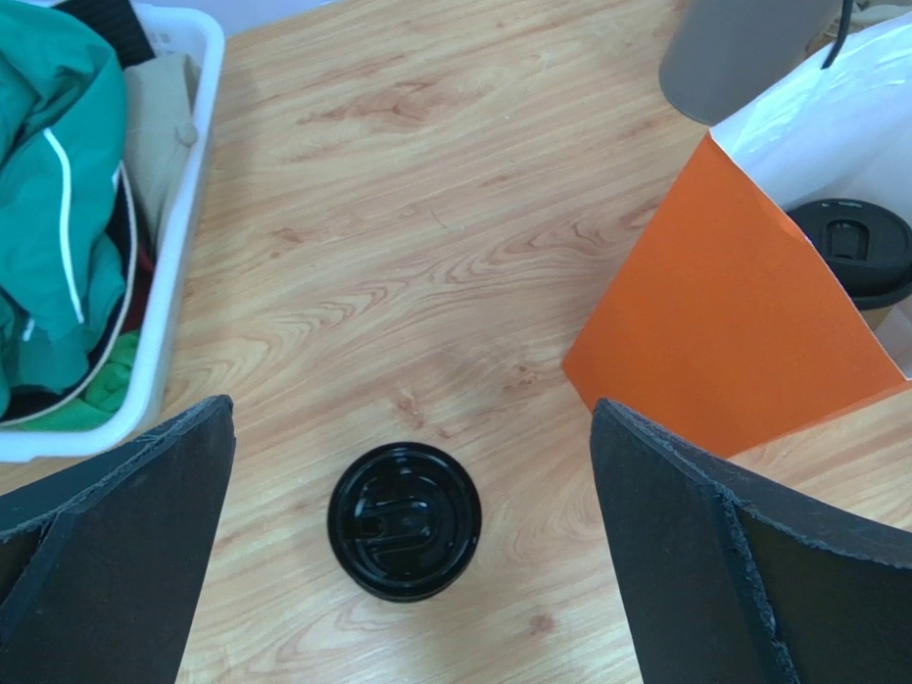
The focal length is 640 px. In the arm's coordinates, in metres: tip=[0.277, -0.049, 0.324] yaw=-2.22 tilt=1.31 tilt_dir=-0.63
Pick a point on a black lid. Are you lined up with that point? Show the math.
Black lid: at (403, 511)
Spot straight below the gripper: (434, 545)
Offset right in the picture ≈ -0.019 m
Offset up in the picture ≈ 0.020 m
Picture right, in the arm's axes = (cos(yaw), sin(yaw)) = (cos(-2.22), sin(-2.22)) = (-0.605, -0.797)
Picture up, in the arm's axes = (-sin(yaw), cos(yaw)) = (0.797, -0.605)
Move = offset right × picture right + offset up × picture up = -0.019 × (-0.605, -0.797) + 0.020 × (0.797, -0.605) = (0.027, 0.003) m
New position = tip + move = (0.277, -0.049) + (0.027, 0.003) = (0.304, -0.046) m
Distance to move = √(0.027² + 0.003²) = 0.027 m
Lined up (within 0.02 m)? 0.027 ≥ 0.02, so no
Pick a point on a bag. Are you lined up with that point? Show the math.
Bag: at (730, 344)
Spot straight below the gripper: (434, 545)
Offset right in the picture ≈ 0.133 m
Offset up in the picture ≈ 0.071 m
Picture right, in the arm's axes = (cos(yaw), sin(yaw)) = (cos(-2.22), sin(-2.22)) = (-0.605, -0.797)
Picture up, in the arm's axes = (-sin(yaw), cos(yaw)) = (0.797, -0.605)
Move = offset right × picture right + offset up × picture up = 0.133 × (-0.605, -0.797) + 0.071 × (0.797, -0.605) = (-0.024, -0.149) m
New position = tip + move = (0.277, -0.049) + (-0.024, -0.149) = (0.253, -0.198) m
Distance to move = √((-0.024)² + (-0.149)²) = 0.151 m
Lined up (within 0.02 m)? 0.151 ≥ 0.02, so no
